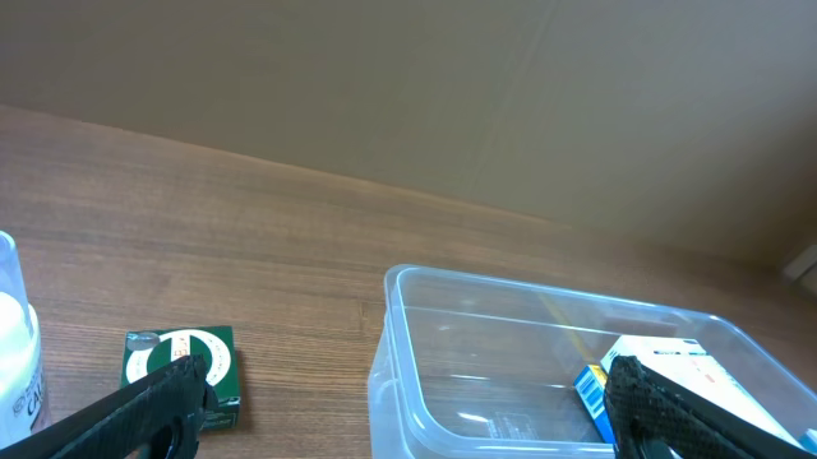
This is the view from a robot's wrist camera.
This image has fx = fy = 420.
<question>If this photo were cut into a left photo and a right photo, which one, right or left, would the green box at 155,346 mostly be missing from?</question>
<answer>right</answer>
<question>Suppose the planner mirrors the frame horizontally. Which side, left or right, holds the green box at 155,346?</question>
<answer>right</answer>
